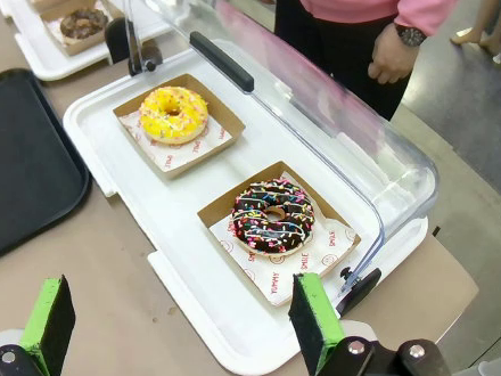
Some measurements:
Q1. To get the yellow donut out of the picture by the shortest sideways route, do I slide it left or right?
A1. left

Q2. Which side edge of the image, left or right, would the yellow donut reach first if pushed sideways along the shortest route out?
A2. left

